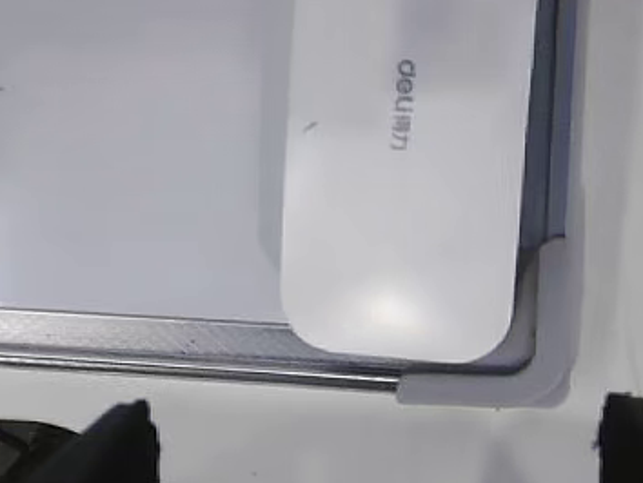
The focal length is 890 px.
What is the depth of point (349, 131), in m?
0.224
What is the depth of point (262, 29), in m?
0.264
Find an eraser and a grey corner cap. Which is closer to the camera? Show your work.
Eraser: at (413, 111), depth ≈ 22.1 cm
Grey corner cap: at (524, 380), depth ≈ 24.4 cm
Comparison: 22.1 < 24.4
Answer: eraser
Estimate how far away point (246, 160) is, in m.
0.266
